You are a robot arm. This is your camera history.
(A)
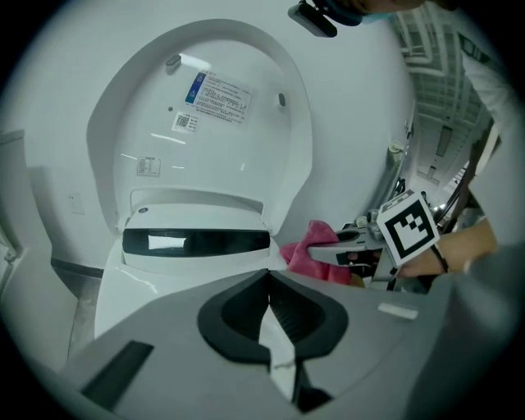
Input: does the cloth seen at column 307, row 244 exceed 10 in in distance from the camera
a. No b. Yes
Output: a
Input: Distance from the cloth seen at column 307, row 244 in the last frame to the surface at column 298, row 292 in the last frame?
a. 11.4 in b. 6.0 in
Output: b
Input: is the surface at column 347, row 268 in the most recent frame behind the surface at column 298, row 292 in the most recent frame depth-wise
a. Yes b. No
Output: a
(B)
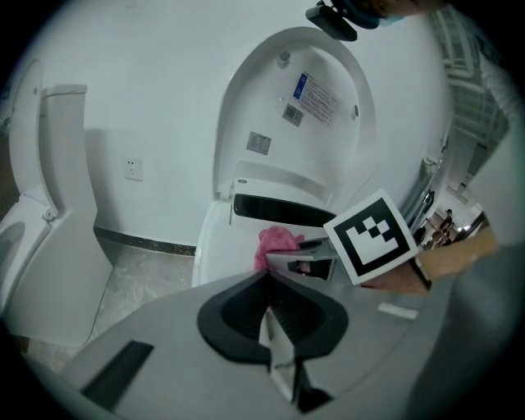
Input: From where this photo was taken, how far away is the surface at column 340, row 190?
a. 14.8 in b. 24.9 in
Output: a
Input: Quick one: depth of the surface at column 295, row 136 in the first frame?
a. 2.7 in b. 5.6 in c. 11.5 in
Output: c
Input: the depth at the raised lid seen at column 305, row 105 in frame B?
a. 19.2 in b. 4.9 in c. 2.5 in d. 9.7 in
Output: d
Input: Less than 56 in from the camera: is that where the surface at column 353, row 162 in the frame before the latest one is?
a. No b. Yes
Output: b
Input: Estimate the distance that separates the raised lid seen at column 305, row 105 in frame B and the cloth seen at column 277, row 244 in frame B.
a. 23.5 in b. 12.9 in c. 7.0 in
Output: b
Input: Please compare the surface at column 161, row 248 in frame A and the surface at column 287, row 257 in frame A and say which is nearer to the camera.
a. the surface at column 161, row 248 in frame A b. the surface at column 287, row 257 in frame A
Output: a
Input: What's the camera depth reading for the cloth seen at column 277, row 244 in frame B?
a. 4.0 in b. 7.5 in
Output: b
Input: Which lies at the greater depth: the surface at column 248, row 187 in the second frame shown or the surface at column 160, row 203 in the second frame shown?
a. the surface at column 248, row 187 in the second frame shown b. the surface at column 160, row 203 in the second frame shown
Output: b
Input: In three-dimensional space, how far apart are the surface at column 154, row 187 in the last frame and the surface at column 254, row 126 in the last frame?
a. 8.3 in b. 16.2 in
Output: b
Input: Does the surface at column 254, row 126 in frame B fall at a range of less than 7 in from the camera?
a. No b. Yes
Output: a
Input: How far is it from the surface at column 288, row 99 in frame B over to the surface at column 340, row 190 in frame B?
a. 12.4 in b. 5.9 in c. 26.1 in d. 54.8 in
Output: a
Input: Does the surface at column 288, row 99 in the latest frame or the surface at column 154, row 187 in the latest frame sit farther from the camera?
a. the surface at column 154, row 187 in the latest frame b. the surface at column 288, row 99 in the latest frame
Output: a
